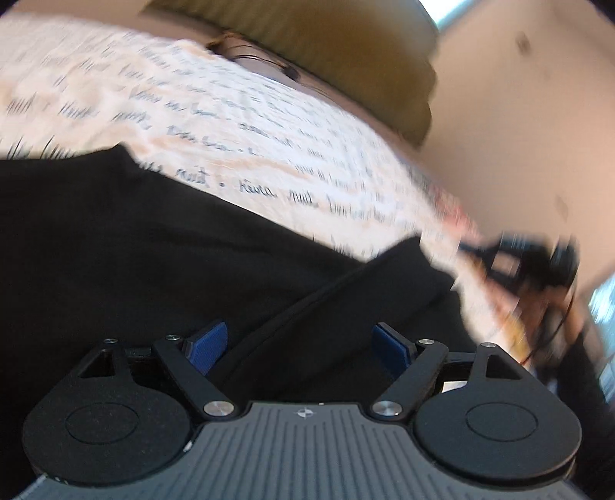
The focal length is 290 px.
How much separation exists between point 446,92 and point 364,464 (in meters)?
2.33

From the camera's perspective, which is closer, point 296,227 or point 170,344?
point 170,344

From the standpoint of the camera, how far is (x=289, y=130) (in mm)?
455

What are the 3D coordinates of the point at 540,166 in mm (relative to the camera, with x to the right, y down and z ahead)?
(1620, -609, 1376)

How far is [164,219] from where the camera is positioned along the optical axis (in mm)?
157

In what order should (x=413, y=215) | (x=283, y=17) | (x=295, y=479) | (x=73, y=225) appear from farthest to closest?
(x=283, y=17), (x=413, y=215), (x=73, y=225), (x=295, y=479)

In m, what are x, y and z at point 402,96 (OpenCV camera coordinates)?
(0.669, -1.078, 1.645)

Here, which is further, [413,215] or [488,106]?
[488,106]

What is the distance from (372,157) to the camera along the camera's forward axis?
0.69 meters

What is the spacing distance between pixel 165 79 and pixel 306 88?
0.84m

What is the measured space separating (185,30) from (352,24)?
2.763 feet

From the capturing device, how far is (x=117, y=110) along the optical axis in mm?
217

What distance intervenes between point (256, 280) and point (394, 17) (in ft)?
5.66

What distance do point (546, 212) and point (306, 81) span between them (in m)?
1.71

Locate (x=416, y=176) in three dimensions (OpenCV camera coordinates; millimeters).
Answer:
(530, -370, 1238)

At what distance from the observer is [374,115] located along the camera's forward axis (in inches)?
68.09

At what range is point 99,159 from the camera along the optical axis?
5.52 inches

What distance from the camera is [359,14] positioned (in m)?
1.07

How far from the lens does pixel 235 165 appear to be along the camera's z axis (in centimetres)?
29.0

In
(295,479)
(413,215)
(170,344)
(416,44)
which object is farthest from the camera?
(416,44)

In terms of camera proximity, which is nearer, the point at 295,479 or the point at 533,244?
the point at 295,479

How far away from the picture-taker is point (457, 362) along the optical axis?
0.08m

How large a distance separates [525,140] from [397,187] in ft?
5.41
